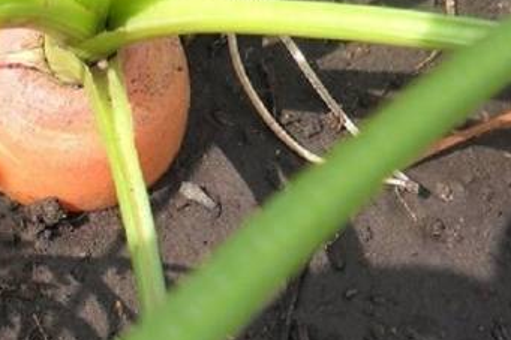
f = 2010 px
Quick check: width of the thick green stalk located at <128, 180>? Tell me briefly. About 0.5 centimetres.
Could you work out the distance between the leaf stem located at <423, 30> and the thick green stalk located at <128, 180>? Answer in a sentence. I get 6.2 centimetres.
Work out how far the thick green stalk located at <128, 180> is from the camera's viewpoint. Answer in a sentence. That's 35.5 centimetres.
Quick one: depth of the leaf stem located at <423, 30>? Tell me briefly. Approximately 33.3 centimetres.
